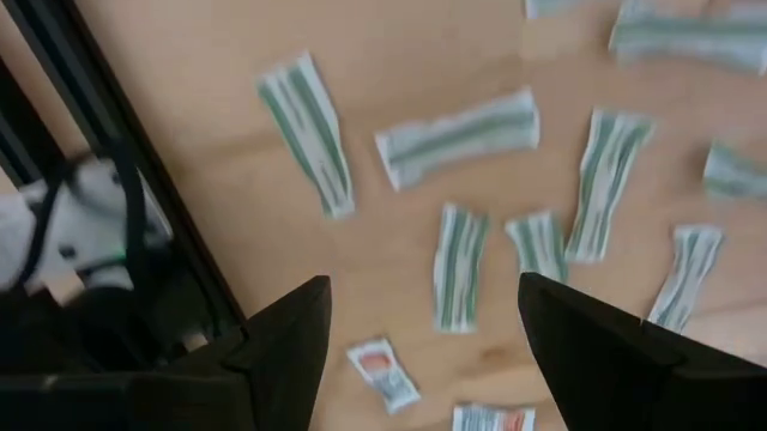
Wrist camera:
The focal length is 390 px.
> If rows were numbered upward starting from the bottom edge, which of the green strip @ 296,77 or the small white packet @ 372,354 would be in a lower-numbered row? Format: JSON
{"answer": "the small white packet"}
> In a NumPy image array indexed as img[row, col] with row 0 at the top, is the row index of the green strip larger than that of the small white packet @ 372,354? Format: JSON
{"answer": "no"}
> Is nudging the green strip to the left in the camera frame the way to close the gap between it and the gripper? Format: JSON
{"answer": "no"}
